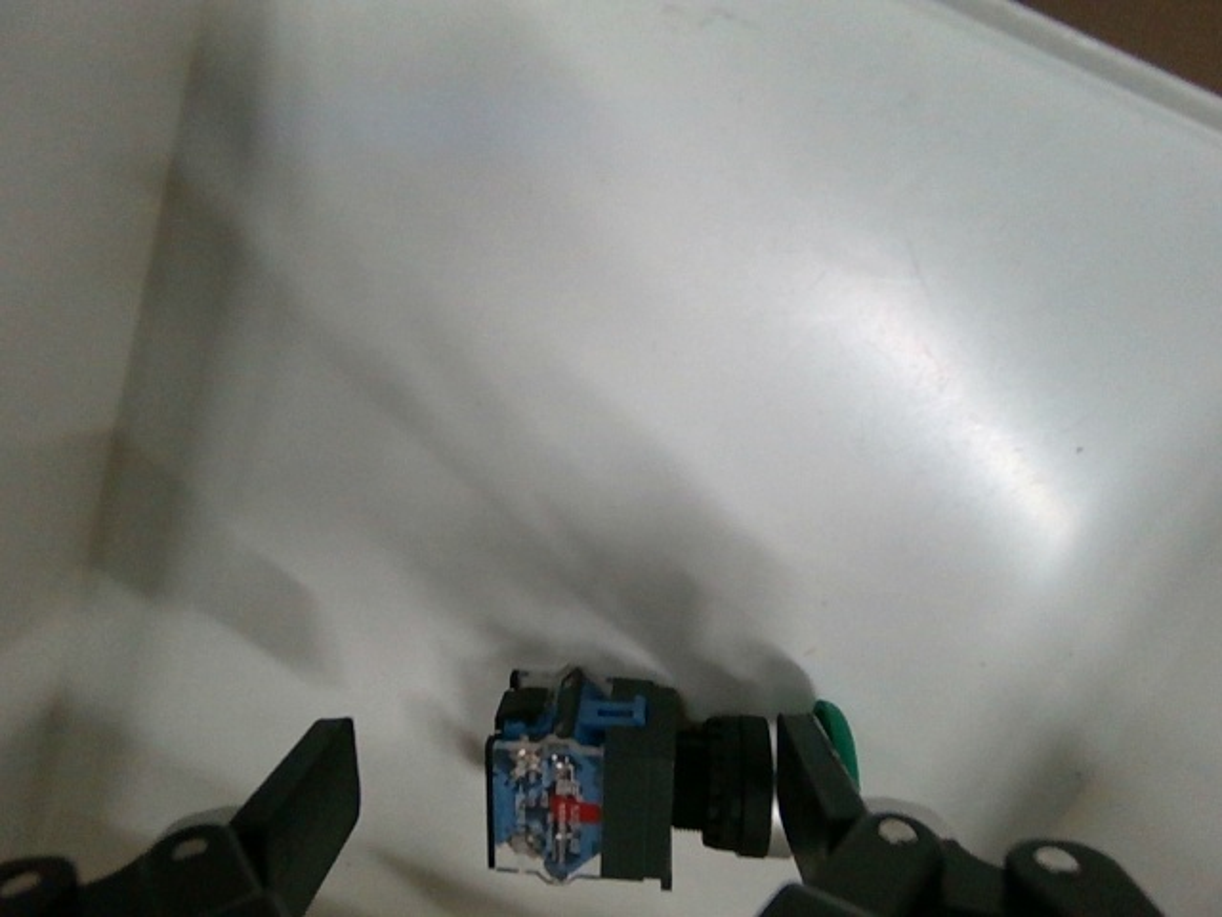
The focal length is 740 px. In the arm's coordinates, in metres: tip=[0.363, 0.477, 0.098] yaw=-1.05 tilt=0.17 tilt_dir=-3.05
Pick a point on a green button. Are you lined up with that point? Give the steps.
Green button: at (659, 780)
Going straight down, the gripper lands at: (566, 730)
Gap right in the image ≈ 0.021 m
Gap up in the image ≈ -0.003 m
Image right, in the arm's axes = (cos(yaw), sin(yaw)) = (cos(-1.05), sin(-1.05)) = (0.498, -0.867)
Image up, in the arm's axes = (-sin(yaw), cos(yaw)) = (0.867, 0.498)
Move = gap right × image right + gap up × image up = 0.021 × (0.498, -0.867) + (-0.003) × (0.867, 0.498) = (0.008, -0.020) m
Target = tip + move = (0.363, 0.477) + (0.008, -0.020) = (0.371, 0.457) m
Length of the move = √(0.008² + (-0.020)²) = 0.022 m
Lined up (within 0.02 m)? 0.022 ≥ 0.02, so no
